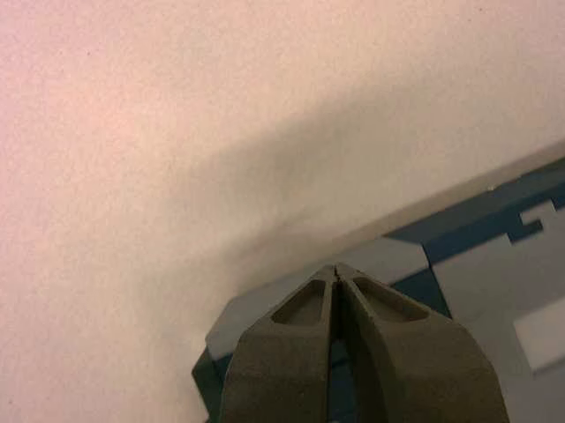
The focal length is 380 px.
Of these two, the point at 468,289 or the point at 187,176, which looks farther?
the point at 187,176

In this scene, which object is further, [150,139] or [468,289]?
[150,139]

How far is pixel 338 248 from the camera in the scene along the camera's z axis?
0.813 ft

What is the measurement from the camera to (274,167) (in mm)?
250

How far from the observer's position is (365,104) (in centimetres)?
25.0

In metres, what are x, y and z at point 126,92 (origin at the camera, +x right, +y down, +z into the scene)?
(-0.100, -0.077, 0.254)

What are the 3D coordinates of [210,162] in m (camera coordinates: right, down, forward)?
(-0.046, -0.032, 0.251)

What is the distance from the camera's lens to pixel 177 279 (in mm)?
250

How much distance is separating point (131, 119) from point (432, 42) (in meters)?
0.205

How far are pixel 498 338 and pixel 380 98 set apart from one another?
16.2 centimetres

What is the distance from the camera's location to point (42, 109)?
25.5 cm

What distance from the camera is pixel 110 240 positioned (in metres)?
0.252

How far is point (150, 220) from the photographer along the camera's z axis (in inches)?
9.90

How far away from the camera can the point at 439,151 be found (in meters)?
0.248

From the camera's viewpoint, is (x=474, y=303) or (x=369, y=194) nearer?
(x=474, y=303)

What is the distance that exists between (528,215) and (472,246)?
0.097 ft

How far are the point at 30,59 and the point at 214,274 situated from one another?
183mm

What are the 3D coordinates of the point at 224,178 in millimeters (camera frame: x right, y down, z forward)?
(-37, -22, 251)

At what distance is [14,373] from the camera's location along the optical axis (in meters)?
0.252

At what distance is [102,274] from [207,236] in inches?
2.77

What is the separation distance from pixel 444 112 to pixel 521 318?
0.144 meters
